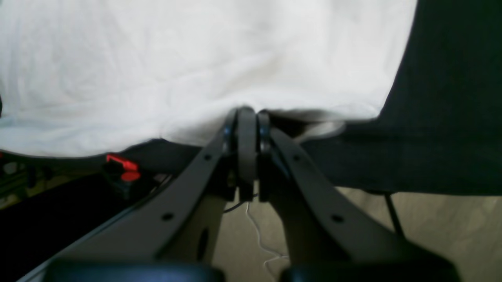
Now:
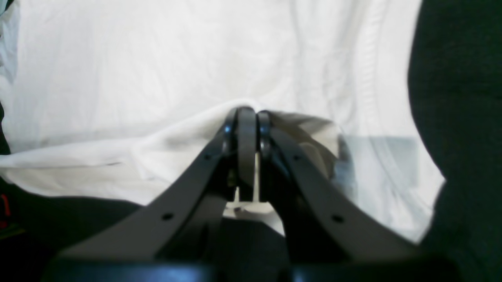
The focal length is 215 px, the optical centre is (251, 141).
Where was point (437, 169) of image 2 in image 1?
out of view
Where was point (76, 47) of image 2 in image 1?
out of view
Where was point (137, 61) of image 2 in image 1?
out of view
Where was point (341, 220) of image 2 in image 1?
on the gripper
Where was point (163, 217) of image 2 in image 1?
on the gripper
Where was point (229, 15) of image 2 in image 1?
out of view
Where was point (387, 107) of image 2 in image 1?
out of view
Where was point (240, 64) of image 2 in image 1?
out of view
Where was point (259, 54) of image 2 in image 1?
out of view
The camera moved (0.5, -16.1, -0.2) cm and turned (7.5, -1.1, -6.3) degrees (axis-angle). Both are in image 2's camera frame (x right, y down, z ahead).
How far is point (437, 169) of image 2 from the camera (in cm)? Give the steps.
Same point in image 1: out of view, so can't triangulate
Depth by eye ≈ 14.4 cm
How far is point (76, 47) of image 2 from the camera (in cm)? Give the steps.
Same point in image 1: out of view, so can't triangulate
Depth by eye ≈ 27.9 cm
